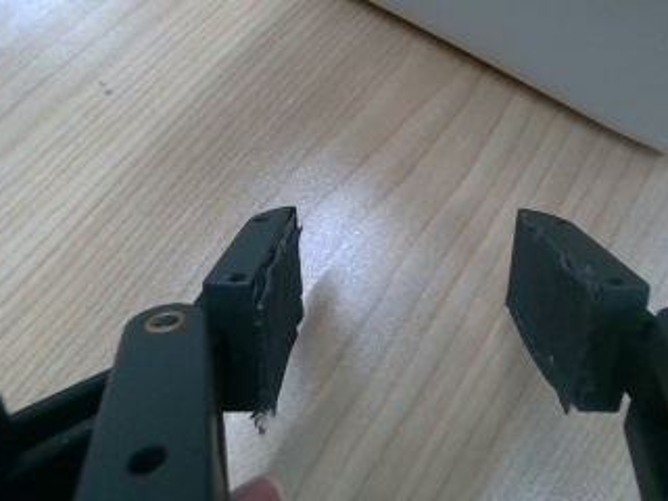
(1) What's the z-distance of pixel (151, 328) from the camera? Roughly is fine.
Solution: Approximately 0.08 m.
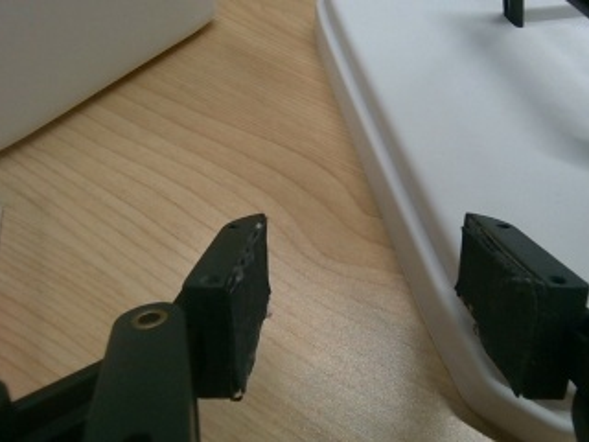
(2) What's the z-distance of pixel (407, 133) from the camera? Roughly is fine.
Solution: Approximately 0.14 m.
